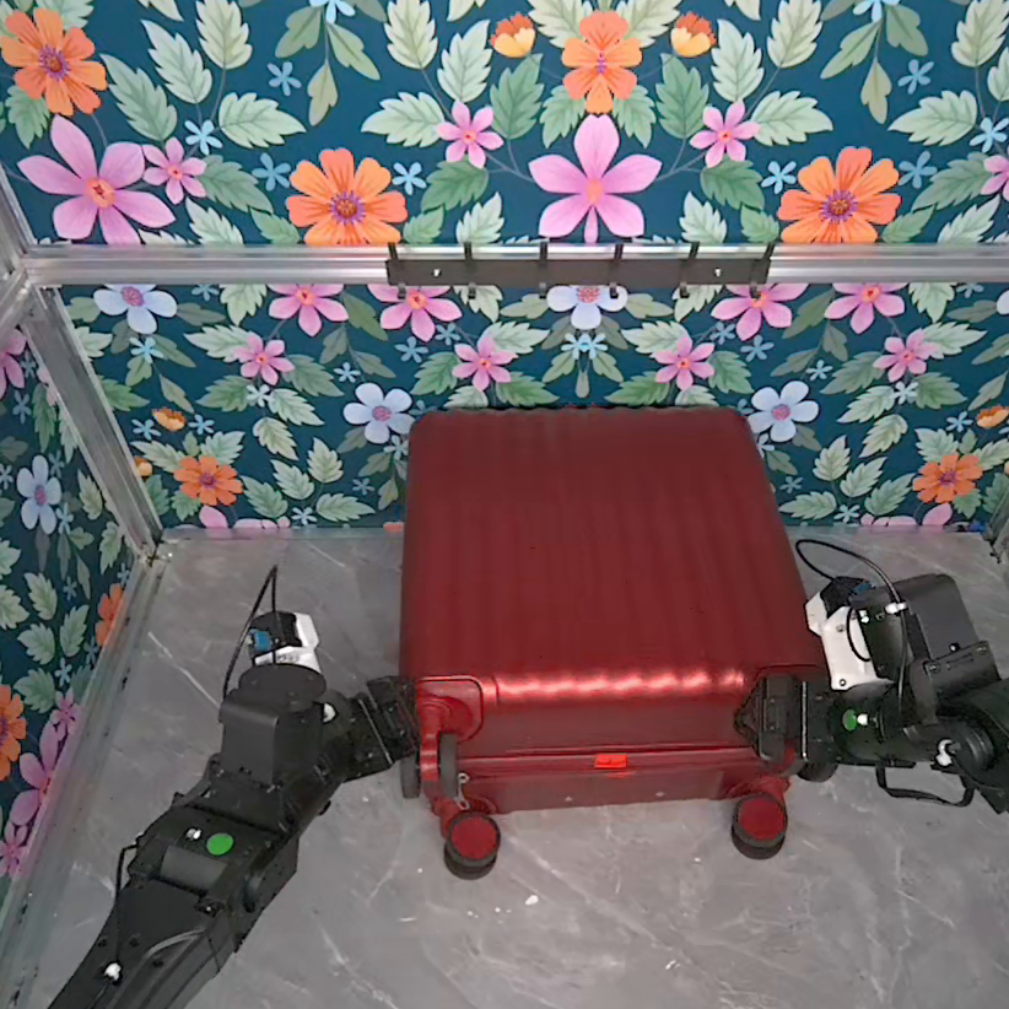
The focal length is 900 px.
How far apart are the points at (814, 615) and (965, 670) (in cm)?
16.6
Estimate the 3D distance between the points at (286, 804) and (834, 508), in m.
0.90
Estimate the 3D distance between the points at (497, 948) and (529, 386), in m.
0.64
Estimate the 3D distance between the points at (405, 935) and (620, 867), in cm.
22.6
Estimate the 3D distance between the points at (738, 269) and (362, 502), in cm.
56.8
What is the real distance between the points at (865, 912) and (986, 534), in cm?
60.9
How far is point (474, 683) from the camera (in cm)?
78.3
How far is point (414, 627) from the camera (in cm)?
84.5
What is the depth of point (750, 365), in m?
1.07
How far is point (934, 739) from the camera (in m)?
0.55
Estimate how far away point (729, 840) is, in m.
0.94
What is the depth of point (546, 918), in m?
0.90
